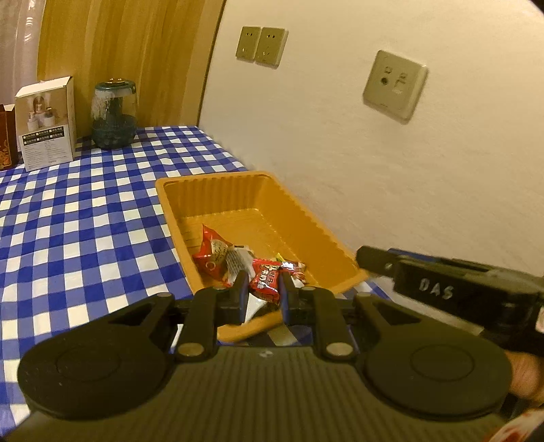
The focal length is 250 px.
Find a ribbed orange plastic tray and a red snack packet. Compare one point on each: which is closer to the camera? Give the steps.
Ribbed orange plastic tray: pixel (248, 207), depth ~ 46.4 cm
Red snack packet: pixel (210, 258), depth ~ 30.8 cm
Comparison: 30.8 < 46.4
Closer to the camera: red snack packet
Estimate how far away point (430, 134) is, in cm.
27.2
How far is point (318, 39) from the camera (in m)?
0.367
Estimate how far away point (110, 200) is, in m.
0.392
